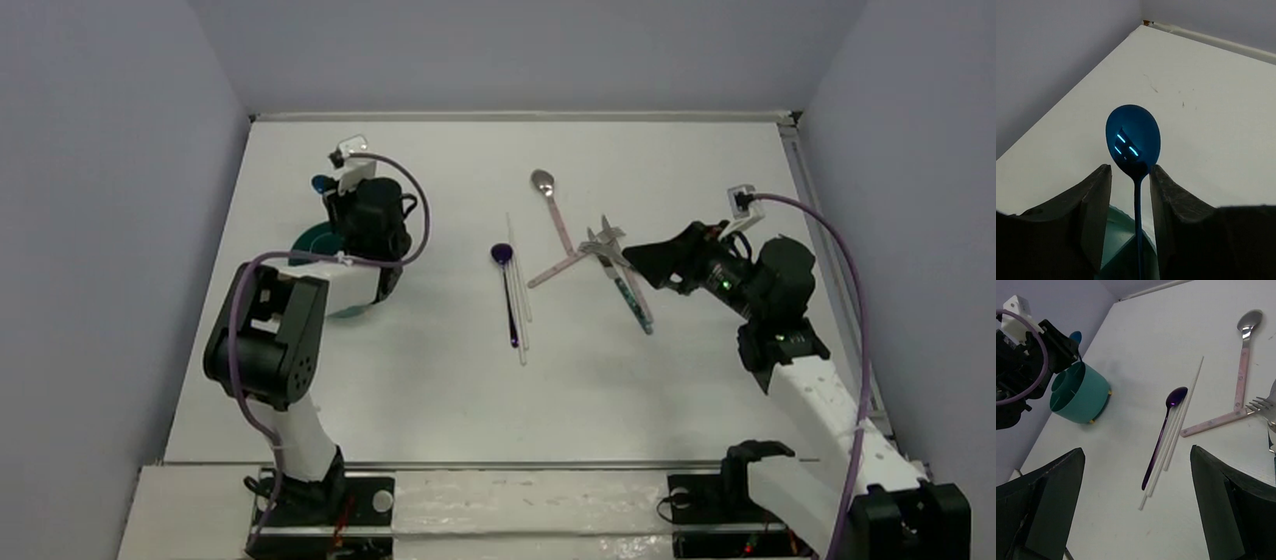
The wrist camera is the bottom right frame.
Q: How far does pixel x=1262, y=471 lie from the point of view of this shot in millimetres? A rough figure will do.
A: It's roughly 287 millimeters from the lens.
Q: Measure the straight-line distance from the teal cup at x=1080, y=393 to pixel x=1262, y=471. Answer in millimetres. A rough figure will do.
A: Roughly 398 millimeters.
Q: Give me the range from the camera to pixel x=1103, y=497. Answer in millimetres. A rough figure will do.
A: Roughly 462 millimeters from the viewpoint.
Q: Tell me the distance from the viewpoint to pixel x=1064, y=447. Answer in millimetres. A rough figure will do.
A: 655 millimeters.
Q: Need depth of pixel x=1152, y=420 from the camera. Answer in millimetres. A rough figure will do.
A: Close to 464 millimeters.
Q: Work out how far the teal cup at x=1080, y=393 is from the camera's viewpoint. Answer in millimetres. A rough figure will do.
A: Depth: 531 millimeters.
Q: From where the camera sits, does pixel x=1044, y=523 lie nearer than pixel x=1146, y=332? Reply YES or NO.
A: YES.
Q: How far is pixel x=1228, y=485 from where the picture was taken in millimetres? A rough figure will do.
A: About 83 millimeters from the camera.
